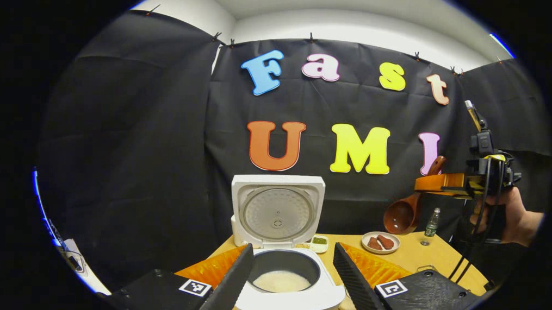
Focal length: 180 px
What's the distance to the surface at x=224, y=200 from the camera position (mm)? Return JSON. Answer: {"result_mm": 940}
From the camera, how far is the surface at x=237, y=52 (mm)? Return JSON. Answer: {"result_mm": 954}
which one is more distant the surface at x=285, y=185 or the surface at x=285, y=45
Return JSON. Answer: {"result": "surface at x=285, y=45"}
